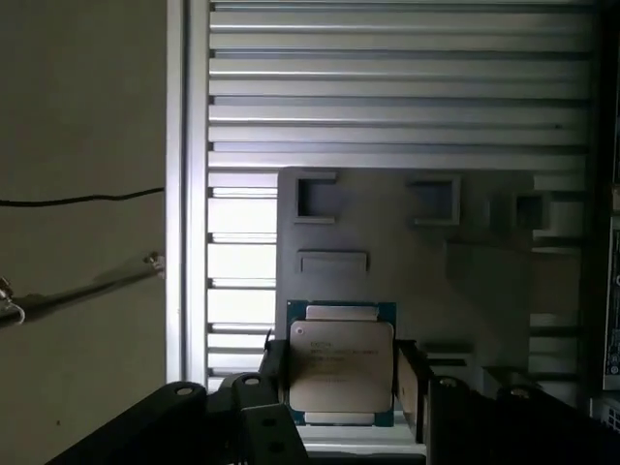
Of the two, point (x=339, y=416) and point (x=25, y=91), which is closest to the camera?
Point (x=339, y=416)
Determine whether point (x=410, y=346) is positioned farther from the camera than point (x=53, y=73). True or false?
False
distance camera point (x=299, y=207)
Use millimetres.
302 millimetres
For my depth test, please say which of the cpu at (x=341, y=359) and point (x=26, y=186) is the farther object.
Point (x=26, y=186)
